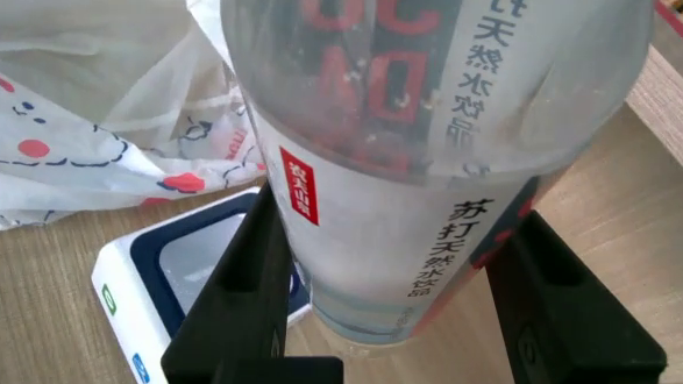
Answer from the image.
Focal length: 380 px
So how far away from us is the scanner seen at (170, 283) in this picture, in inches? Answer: Looking through the camera, the scanner seen at (170, 283) is about 8.5in away.
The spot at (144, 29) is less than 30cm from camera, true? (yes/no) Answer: no
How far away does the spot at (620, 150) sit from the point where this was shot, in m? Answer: The camera is separated from the spot at (620, 150) by 0.350m.
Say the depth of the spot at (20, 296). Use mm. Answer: The range from the camera to the spot at (20, 296) is 227mm.
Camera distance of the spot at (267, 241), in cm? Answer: Along the camera's viewing axis, the spot at (267, 241) is 8.9cm out.
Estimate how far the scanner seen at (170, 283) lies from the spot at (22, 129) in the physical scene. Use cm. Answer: In the real scene, the spot at (22, 129) and the scanner seen at (170, 283) are separated by 11.9cm, point to point.
